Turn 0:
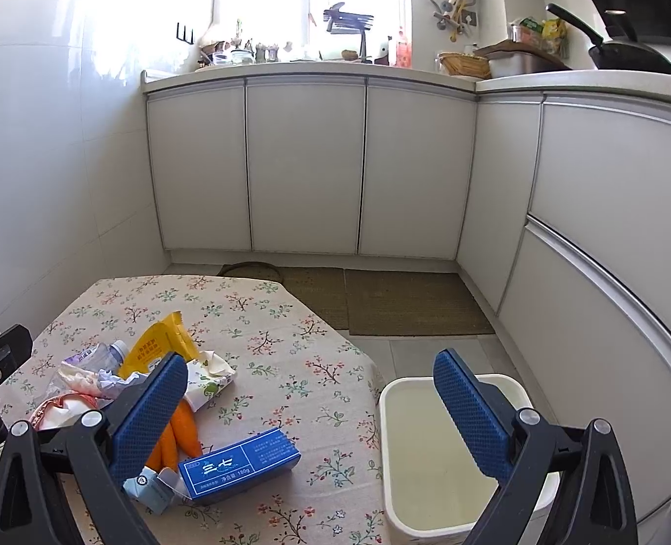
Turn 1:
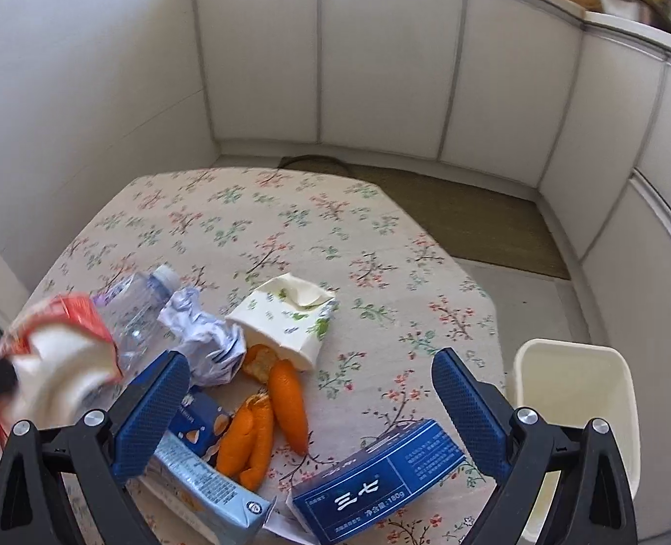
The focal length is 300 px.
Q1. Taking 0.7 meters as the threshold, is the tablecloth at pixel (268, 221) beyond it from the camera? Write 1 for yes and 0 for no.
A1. 0

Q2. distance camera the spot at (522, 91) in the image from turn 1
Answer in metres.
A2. The spot at (522, 91) in the image from turn 1 lies at roughly 0.670 meters from the camera.

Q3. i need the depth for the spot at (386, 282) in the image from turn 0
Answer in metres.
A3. The spot at (386, 282) in the image from turn 0 appears at a camera distance of 1.137 meters.

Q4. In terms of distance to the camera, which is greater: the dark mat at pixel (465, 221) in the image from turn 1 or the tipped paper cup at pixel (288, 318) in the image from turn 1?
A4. Between the dark mat at pixel (465, 221) in the image from turn 1 and the tipped paper cup at pixel (288, 318) in the image from turn 1, the more distant from the lens is the dark mat.

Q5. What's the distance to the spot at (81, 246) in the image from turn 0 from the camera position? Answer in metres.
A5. The spot at (81, 246) in the image from turn 0 has a depth from the camera of 0.632 meters.

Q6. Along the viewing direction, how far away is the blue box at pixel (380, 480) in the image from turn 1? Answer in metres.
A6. From where the picture was taken, the blue box at pixel (380, 480) in the image from turn 1 is about 0.153 meters away.

